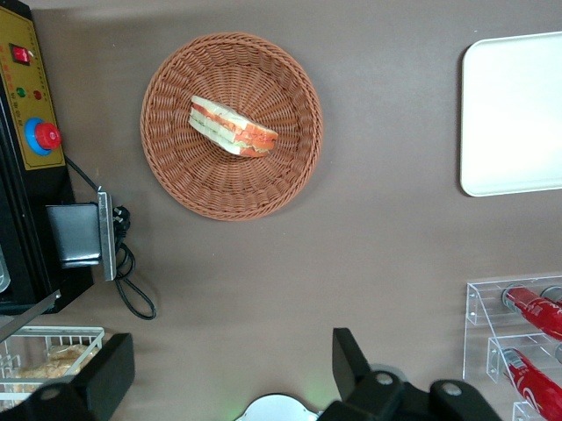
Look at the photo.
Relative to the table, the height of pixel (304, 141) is 3.6 centimeters.
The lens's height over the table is 62.1 centimeters.
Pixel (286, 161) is 1.7 centimeters above the table.
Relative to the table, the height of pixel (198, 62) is 3.2 centimeters.
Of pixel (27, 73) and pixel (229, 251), pixel (27, 73) is higher.
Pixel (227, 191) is 1.7 centimeters above the table.
